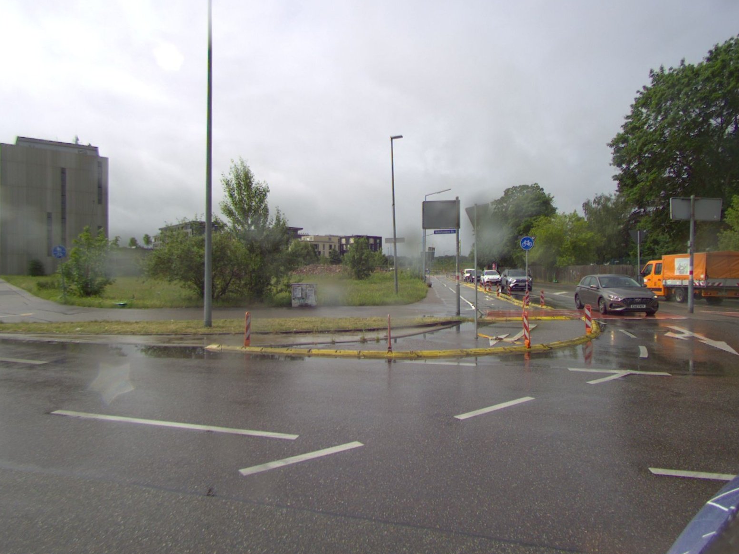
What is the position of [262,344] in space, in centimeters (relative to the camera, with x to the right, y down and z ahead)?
(-238, 145, 1036)

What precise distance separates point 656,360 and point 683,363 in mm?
401

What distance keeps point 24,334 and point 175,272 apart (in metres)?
8.82

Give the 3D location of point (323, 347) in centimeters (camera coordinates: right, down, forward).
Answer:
(-101, 146, 1016)

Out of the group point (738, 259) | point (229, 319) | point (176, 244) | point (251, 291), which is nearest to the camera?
point (229, 319)

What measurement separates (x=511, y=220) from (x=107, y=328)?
6526cm

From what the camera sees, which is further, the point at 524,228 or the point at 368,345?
the point at 524,228

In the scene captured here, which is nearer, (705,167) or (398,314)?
(398,314)

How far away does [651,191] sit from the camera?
141ft

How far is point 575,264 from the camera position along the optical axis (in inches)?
2235

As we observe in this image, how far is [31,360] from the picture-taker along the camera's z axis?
8245mm

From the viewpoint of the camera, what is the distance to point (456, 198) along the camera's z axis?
18733 millimetres

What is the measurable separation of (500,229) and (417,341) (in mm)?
66823

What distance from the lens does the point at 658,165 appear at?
42.3 meters

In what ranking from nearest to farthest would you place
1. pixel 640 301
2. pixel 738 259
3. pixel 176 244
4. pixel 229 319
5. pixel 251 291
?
pixel 229 319, pixel 640 301, pixel 176 244, pixel 251 291, pixel 738 259

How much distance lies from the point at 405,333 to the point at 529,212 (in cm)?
5890

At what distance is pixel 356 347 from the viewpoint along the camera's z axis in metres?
10.2

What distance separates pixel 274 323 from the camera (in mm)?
14088

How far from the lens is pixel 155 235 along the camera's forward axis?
20652mm

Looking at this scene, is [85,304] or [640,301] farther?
[85,304]

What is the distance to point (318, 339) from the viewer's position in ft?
37.3

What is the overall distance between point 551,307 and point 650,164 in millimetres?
29489

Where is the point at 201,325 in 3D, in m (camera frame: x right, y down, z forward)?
(-4.70, 1.31, 12.94)
